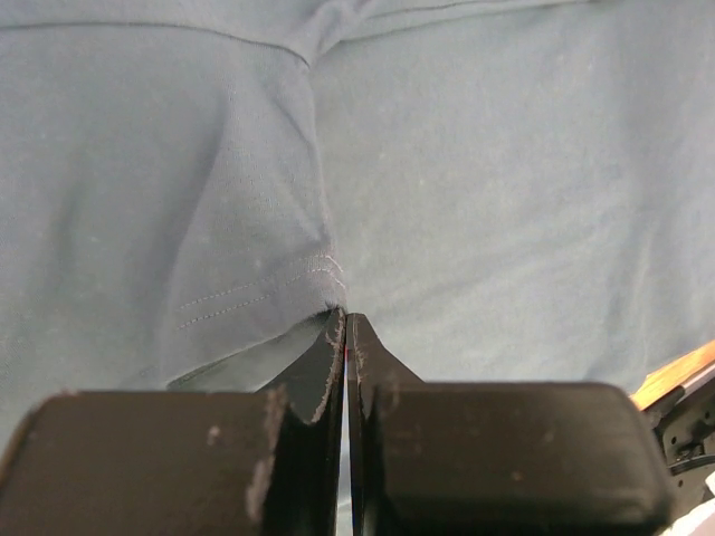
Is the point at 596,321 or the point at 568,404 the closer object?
the point at 568,404

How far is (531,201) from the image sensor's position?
0.256 meters

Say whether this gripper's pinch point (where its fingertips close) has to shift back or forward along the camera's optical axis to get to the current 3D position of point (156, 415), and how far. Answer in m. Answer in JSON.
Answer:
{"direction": "back", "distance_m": 0.117}

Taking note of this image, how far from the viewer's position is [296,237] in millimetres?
194

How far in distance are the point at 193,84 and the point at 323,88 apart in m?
0.057

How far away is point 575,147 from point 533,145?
0.110ft

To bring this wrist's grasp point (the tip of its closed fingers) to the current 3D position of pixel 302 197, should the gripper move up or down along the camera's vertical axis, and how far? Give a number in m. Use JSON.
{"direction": "up", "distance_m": 0.051}

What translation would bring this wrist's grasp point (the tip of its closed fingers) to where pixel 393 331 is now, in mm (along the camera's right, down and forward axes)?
(22, 14, 82)

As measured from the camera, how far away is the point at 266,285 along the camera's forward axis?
0.193m

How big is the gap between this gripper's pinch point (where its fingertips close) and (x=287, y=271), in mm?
55

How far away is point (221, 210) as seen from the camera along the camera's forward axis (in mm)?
184

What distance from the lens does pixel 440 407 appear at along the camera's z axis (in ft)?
0.110

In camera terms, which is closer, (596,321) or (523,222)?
(523,222)

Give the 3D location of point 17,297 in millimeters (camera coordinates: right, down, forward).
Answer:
(-129, 10, 164)

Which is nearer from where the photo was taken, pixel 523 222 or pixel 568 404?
pixel 568 404

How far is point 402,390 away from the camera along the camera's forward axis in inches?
1.39

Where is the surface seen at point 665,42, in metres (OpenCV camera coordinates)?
(0.199, -0.147, 0.281)

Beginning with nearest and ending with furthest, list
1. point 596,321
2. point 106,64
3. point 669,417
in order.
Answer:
point 106,64, point 596,321, point 669,417

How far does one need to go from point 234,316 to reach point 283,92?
99mm

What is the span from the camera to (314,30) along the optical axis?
7.41 inches

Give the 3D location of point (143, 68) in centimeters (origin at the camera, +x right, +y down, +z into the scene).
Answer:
(-8.4, -7.9, 16.9)

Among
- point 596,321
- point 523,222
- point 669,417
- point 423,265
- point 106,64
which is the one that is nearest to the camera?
point 106,64

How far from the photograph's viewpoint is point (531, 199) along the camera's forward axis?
25.5 centimetres

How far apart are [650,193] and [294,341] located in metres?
0.260

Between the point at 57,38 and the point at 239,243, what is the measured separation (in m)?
0.099

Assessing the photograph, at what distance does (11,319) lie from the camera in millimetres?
164

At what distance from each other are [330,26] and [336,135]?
46mm
